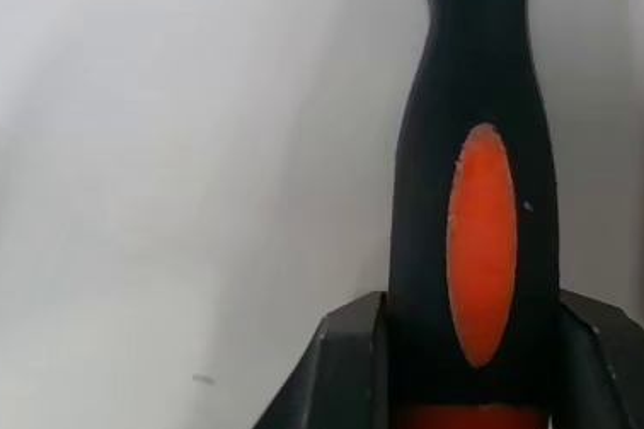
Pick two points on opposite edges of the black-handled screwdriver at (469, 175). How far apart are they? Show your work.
Real size ≈ 2.1 cm
Edges: (396, 175), (554, 175)
Size in pixels = 554 - 396 = 158 px
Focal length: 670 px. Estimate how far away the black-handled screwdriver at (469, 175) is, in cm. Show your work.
Distance from the camera = focal length * real size / size in pixels = 670 * 2.1 / 158 = 8.9 cm
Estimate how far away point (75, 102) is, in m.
0.12
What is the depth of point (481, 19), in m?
0.09
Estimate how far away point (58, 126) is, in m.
0.12
